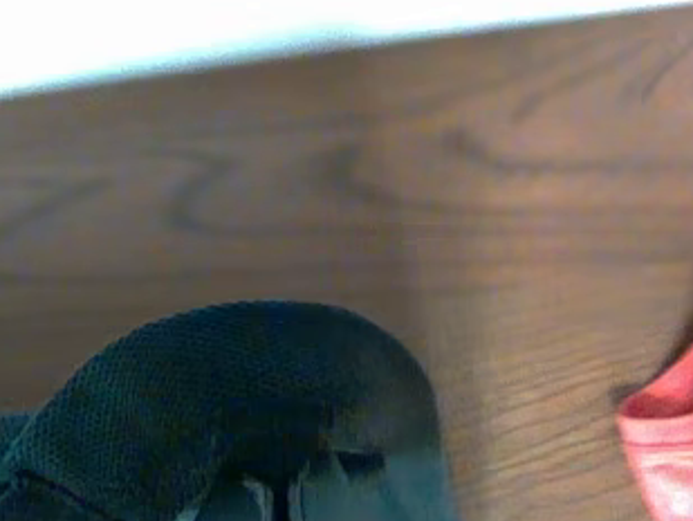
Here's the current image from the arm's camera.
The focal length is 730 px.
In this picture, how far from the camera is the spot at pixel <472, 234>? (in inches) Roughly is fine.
17 inches
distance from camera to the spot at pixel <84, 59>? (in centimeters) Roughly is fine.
41 centimeters
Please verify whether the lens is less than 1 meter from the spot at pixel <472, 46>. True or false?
true
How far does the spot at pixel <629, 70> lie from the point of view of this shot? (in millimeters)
442 millimeters
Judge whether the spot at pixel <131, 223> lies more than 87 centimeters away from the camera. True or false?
false
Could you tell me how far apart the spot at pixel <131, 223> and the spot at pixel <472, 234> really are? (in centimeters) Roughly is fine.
20 centimeters
